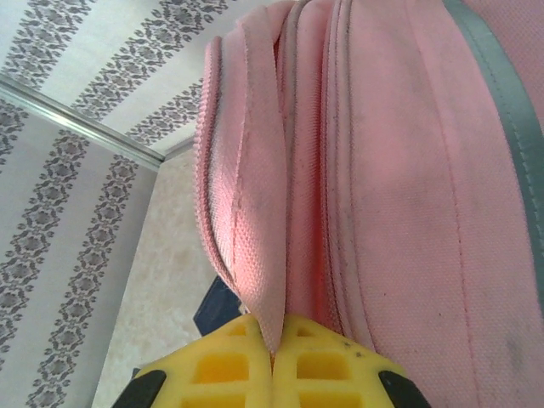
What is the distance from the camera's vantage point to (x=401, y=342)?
9.3 centimetres

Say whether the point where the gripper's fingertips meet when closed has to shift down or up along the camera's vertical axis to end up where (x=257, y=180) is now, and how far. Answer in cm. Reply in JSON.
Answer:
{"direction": "up", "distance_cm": 4.2}

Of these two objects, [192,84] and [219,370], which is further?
[192,84]

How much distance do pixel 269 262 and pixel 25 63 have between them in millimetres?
820

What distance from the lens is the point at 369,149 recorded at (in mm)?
107

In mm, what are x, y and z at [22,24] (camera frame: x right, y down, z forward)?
(-429, -315, 570)

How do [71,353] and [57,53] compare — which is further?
[71,353]

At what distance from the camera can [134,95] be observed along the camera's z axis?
710 millimetres

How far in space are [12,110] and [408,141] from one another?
89.1 cm

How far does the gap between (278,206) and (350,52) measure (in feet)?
0.219

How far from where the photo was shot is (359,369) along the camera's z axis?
0.064m

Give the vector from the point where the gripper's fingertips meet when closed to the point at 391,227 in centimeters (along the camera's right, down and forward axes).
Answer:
(3.6, -2.9, 1.0)

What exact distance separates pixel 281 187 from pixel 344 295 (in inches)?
1.44

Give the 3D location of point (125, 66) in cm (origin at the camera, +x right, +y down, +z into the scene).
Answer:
(-28.0, -26.9, 63.2)

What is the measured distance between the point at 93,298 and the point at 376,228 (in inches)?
33.32

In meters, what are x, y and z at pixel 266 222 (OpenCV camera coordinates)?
(-0.001, 0.003, 0.080)

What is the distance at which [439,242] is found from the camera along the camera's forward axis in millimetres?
103

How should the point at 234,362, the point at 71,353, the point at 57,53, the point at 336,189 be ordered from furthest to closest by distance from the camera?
the point at 71,353 → the point at 57,53 → the point at 336,189 → the point at 234,362

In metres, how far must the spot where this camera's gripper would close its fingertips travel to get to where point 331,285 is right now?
0.022

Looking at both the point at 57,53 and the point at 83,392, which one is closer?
the point at 57,53

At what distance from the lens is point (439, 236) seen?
103 millimetres

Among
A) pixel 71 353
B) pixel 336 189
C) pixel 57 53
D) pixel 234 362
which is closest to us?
pixel 234 362

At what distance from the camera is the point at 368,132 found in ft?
0.355

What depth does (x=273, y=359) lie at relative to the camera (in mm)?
68

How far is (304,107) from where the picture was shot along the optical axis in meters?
0.105

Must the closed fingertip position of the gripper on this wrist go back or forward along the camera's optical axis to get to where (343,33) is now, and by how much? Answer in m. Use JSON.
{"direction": "forward", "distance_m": 0.023}

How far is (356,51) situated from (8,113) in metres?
0.866
